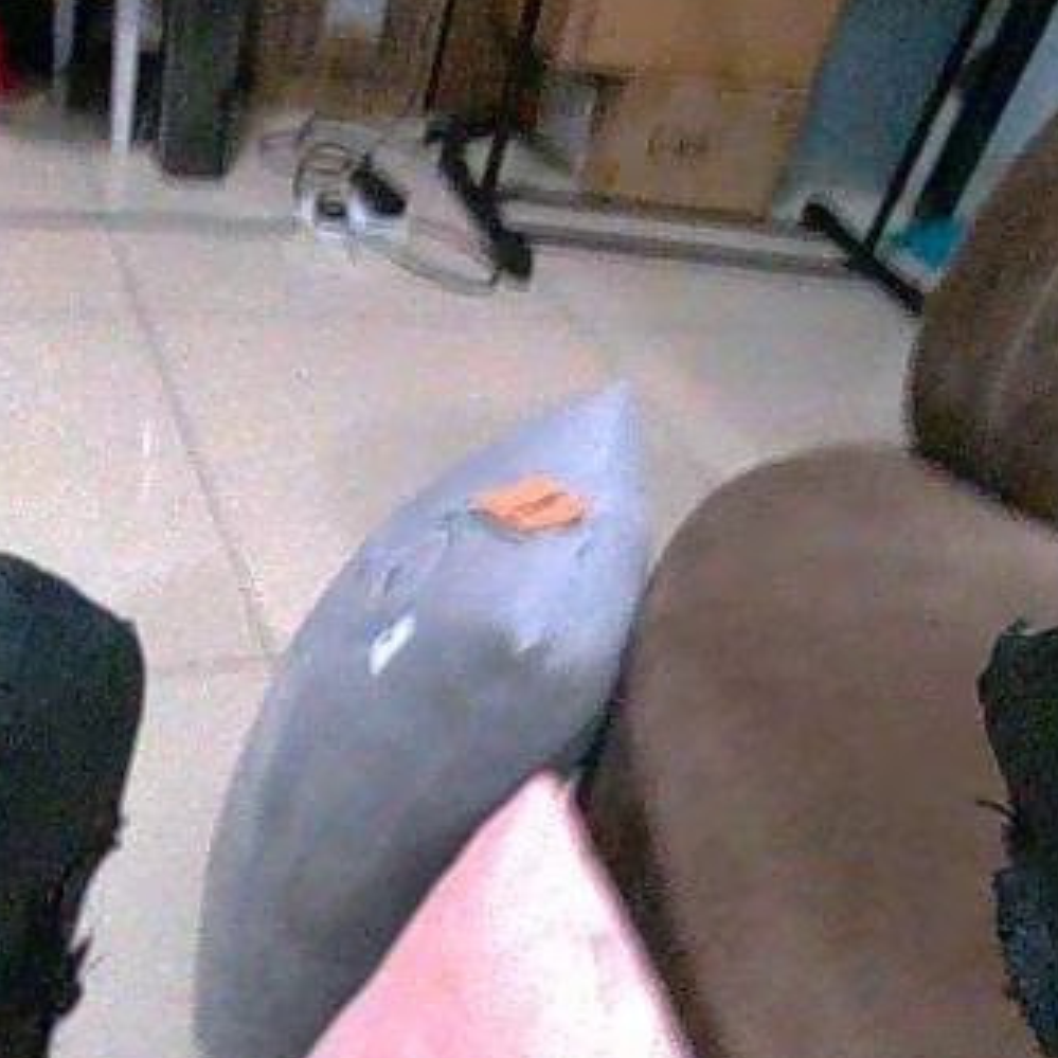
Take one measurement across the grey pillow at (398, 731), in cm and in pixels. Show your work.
Physical size ≈ 37.0 cm
Endpoints: (198, 958), (640, 458)
Size in the image = √((640 - 198)² + (958 - 458)²) = 667 px
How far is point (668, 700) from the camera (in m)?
0.54
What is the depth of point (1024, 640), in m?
0.10
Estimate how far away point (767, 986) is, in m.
0.43
